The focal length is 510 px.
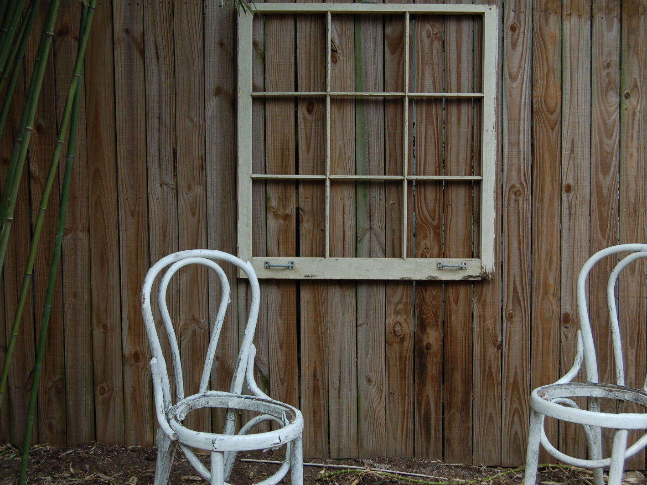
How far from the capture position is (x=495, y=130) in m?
1.90

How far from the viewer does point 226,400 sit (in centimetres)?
143

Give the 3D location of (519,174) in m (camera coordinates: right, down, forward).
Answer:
(0.74, -0.26, 1.93)

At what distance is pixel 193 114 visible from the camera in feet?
6.33

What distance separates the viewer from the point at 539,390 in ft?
4.90

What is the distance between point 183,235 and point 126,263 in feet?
0.83

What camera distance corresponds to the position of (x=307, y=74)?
6.30 feet

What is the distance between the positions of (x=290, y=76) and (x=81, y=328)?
4.17ft

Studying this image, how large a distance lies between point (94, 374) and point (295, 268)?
0.91 metres

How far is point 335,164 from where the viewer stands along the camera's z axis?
1937mm

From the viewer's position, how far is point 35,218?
196 cm

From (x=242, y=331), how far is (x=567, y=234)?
129 cm

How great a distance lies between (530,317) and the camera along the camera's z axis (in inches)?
77.1

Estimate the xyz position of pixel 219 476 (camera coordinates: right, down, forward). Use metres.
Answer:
(-0.24, 0.54, 1.18)

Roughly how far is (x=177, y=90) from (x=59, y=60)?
0.48 m

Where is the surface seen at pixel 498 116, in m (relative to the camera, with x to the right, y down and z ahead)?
(0.65, -0.47, 1.92)

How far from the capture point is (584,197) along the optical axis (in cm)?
194

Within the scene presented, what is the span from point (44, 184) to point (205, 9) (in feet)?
3.04
